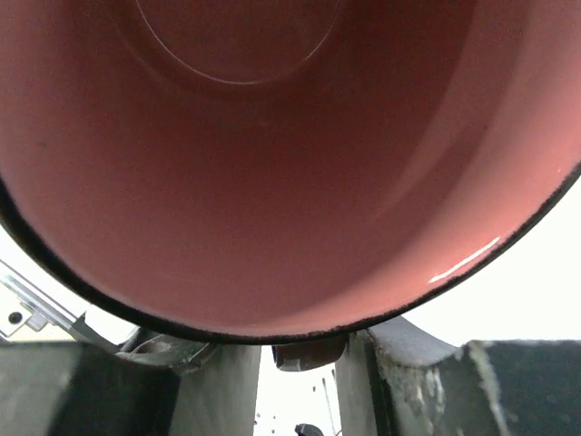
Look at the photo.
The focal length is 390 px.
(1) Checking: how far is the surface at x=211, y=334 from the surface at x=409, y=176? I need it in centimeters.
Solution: roughly 6.1 centimeters
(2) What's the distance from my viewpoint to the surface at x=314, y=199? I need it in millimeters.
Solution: roughly 108 millimeters
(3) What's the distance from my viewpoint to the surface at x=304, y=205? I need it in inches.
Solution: roughly 4.2 inches
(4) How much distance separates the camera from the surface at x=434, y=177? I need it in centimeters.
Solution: roughly 9.5 centimeters
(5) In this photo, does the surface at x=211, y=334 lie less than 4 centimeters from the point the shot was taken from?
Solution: nope
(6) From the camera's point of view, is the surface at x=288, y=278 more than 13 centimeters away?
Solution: nope
